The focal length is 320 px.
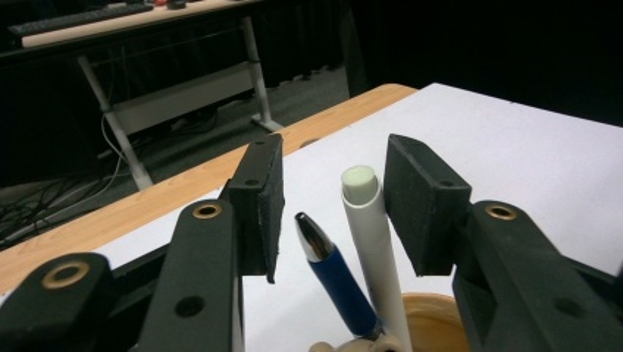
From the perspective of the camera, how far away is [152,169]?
64.10 inches

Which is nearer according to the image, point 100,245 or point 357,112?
point 100,245

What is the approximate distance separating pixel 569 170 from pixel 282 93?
206.5 centimetres

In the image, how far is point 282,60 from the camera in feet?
7.508

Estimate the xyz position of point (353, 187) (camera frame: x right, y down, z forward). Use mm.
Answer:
(13, 3, 99)

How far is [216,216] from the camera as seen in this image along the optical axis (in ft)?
0.232

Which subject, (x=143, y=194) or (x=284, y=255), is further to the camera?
(x=143, y=194)

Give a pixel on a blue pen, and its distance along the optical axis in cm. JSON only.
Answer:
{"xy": [338, 279], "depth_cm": 9.5}

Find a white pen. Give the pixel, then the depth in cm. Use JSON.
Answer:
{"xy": [368, 235], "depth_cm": 10.1}

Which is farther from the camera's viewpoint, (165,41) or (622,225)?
(165,41)

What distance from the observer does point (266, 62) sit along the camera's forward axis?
2.221 metres

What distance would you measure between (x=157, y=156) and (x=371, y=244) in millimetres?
1847

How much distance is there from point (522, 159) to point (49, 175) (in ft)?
6.112

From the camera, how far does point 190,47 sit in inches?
72.22

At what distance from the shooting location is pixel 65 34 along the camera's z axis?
0.991 m

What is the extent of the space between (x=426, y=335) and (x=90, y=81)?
154.2 cm

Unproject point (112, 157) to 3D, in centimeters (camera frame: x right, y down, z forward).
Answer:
(-101.1, -9.6, 161.5)

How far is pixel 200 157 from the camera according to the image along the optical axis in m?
1.657

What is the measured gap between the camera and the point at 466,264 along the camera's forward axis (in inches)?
2.92
